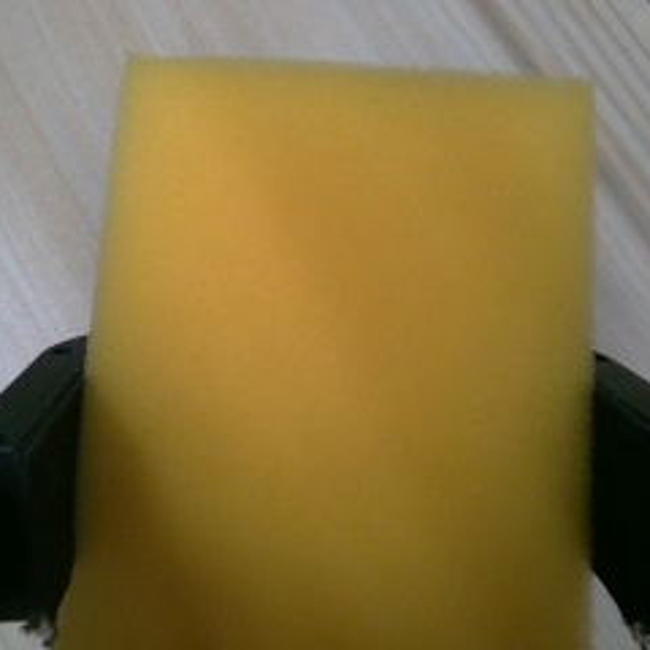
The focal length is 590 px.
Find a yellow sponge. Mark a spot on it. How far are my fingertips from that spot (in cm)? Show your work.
Where the fingertips would meet: at (305, 359), depth ≈ 11.2 cm
Yellow sponge: at (402, 472), depth ≈ 7.4 cm
Forward = object depth − fingertip depth = 7.4 − 11.2 = -3.8 cm
Right of the fingertips ≈ 0.9 cm
Down from the fingertips ≈ 1.2 cm
Straight-line distance = √(forward² + right² + down²) = √((-3.8)² + 0.9² + 1.2²) = 4.1 cm
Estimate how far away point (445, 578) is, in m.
0.07
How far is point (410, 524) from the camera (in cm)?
7.4
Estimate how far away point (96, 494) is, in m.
0.08
